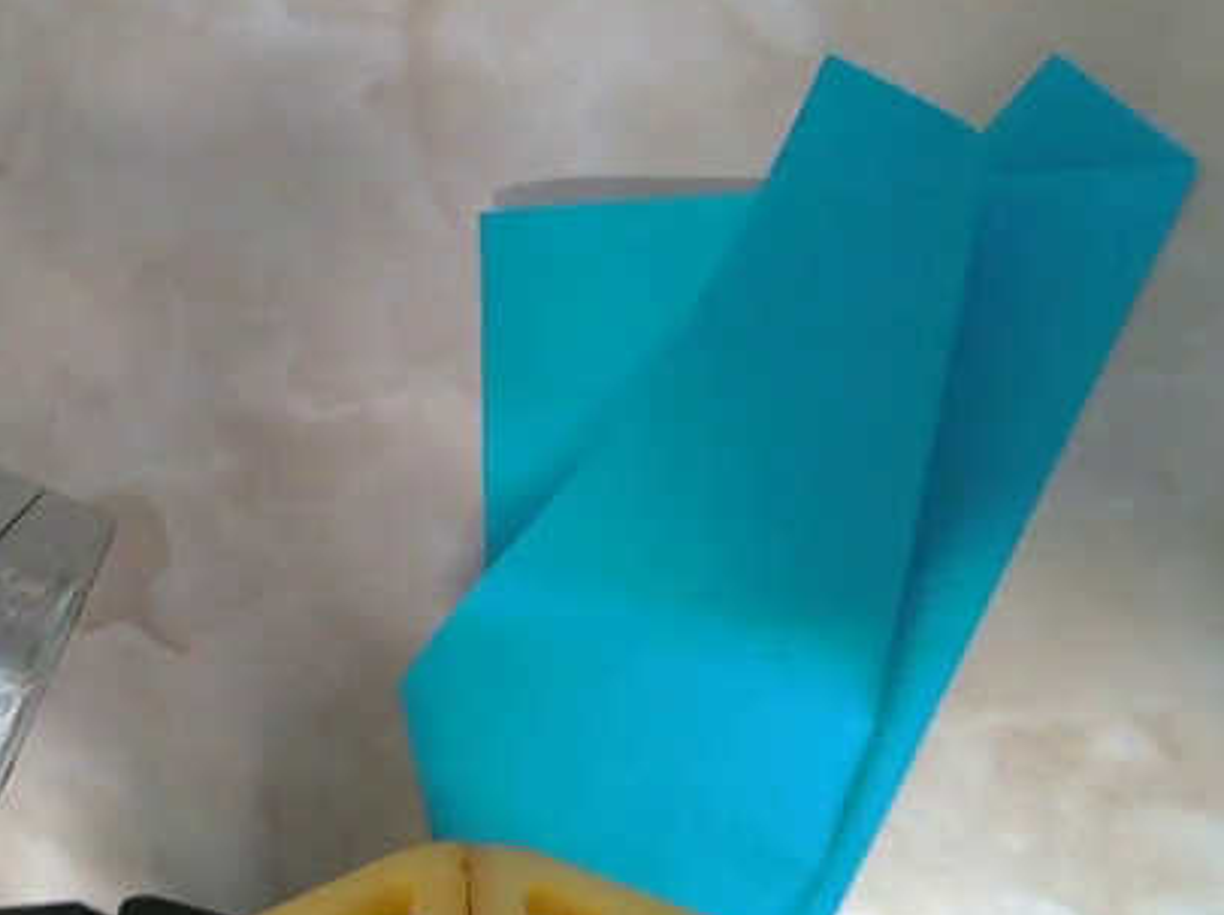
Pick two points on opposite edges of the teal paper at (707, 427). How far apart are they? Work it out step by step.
Physical size: about 6.9 cm
Edge pixels: (485, 319), (1002, 570)
Size in the image = sqrt((1002 - 485)^2 + (570 - 319)^2) = 575 px
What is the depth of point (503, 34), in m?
0.151
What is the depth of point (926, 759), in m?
0.128
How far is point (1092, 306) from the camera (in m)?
0.113
